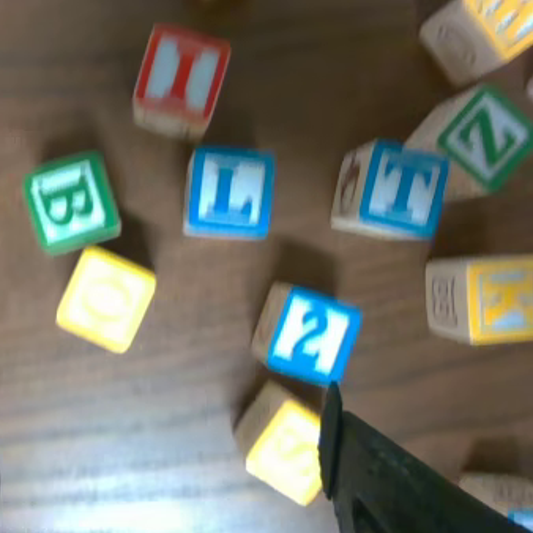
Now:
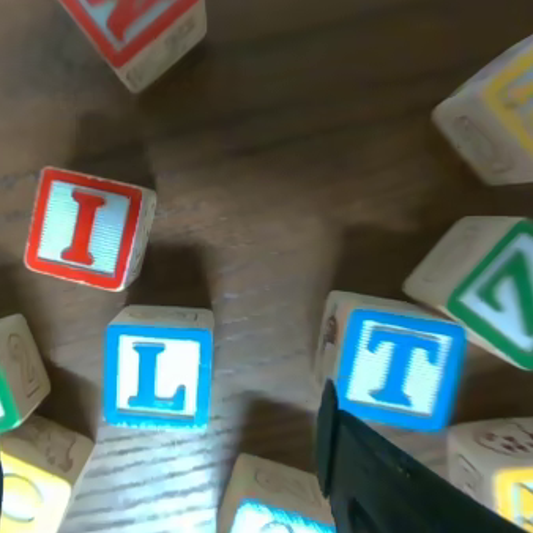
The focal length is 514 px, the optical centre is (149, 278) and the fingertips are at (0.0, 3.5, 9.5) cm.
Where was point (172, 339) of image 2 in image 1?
[244, 165]
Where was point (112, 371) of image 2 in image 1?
[196, 190]
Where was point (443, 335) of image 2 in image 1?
[435, 165]
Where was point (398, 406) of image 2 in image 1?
[403, 216]
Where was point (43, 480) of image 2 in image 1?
[132, 277]
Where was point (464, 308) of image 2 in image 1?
[449, 146]
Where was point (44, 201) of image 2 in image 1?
[153, 52]
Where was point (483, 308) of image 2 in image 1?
[461, 146]
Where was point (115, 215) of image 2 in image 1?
[207, 66]
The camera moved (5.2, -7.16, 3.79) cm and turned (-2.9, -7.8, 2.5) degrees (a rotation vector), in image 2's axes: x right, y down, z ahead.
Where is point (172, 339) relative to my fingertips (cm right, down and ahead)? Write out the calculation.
Match in image 1: (244, 165)
Lens distortion: small
Corrected for the turn = (244, 165) rotated by (2.9, 7.8, -2.5) degrees = (315, 127)
Disparity in y = 127 - 339 = -212 px
Pixels from centre = 127 - 278 = -151 px
Depth = (focal length × move down - pixels from centre × move ahead) / disparity = (514 × (-7.16) - (-151) × 3.79) / (-212) = (-3680.24 - (-572.29)) / (-212) = -3107.95 / (-212) = 14.7 cm
Right of the camera = (x - centre x) × depth / focal length = (172 - 149) × 14.7 / 514 = 0.7 cm
Down from the camera = (y - centre y) × depth / focal length = (339 - 278) × 14.7 / 514 = 1.7 cm
Offset = (right, down, depth) - fingertips = (0.7, 1.7, 14.7) - (0.0, 3.5, 9.5) = (0.7, -1.8, 5.2) cm
If I closed now, would that point be between the fingertips? no
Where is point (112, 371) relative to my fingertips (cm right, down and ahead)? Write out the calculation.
Match in image 1: (196, 190)
Lens distortion: small
Corrected for the turn = (196, 190) rotated by (2.9, 7.8, -2.5) degrees = (264, 157)
Disparity in y = 157 - 371 = -214 px
Pixels from centre = 157 - 278 = -121 px
Depth = (focal length × move down - pixels from centre × move ahead) / disparity = (514 × (-7.16) - (-121) × 3.79) / (-214) = (-3680.24 - (-458.59)) / (-214) = -3221.65 / (-214) = 15.1 cm
Right of the camera = (x - centre x) × depth / focal length = (112 - 149) × 15.1 / 514 = -1.1 cm
Down from the camera = (y - centre y) × depth / focal length = (371 - 278) × 15.1 / 514 = 2.7 cm
Offset = (right, down, depth) - fingertips = (-1.1, 2.7, 15.1) - (0.0, 3.5, 9.5) = (-1.1, -0.8, 5.6) cm
If I closed now, would that point be between the fingertips? no
